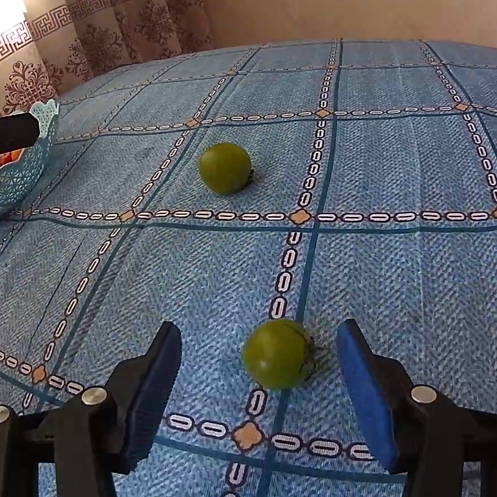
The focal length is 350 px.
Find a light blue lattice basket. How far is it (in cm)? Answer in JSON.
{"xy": [16, 178], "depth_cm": 25.6}
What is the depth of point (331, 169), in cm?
23.9
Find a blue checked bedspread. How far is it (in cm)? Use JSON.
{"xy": [442, 196], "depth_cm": 19.8}
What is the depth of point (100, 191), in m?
0.277
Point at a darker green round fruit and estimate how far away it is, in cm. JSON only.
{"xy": [226, 168], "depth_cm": 22.4}
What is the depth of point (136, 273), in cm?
20.5
